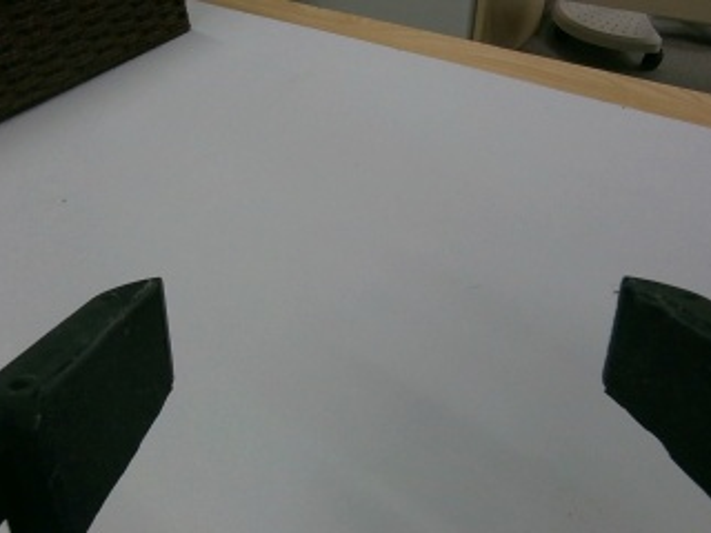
Less than 20 inches from the camera: is that where the point at (x=112, y=178) is? Write 1 for yes and 0 for no. Answer: 1
Less than 30 inches from the camera: is that where the point at (x=85, y=174) is? Write 1 for yes and 0 for no. Answer: 1
Less than 7 inches from the camera: is that where the point at (x=176, y=309) is? Write 1 for yes and 0 for no. Answer: 0
